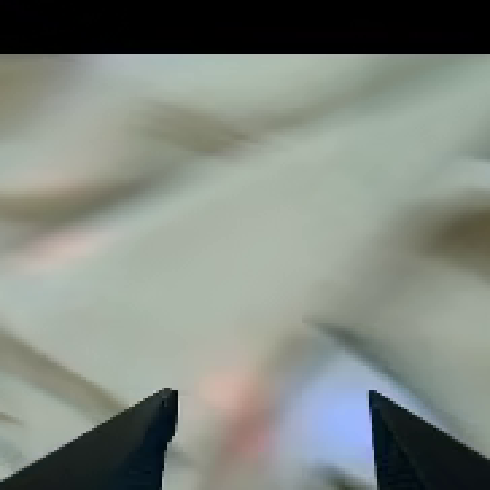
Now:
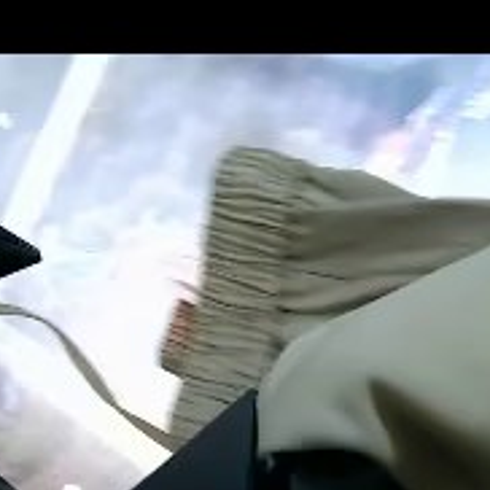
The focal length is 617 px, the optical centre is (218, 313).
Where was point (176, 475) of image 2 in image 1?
on the gripper
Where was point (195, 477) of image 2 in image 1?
on the gripper
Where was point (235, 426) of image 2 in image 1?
on the gripper
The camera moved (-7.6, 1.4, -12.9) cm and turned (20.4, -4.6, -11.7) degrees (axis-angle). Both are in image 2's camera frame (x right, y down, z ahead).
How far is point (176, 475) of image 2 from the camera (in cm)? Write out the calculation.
In image 1: it moves with the camera, so can't triangulate
Depth ~ 11.5 cm
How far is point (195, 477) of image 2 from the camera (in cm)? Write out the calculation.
In image 1: it moves with the camera, so can't triangulate
Depth ~ 11.2 cm
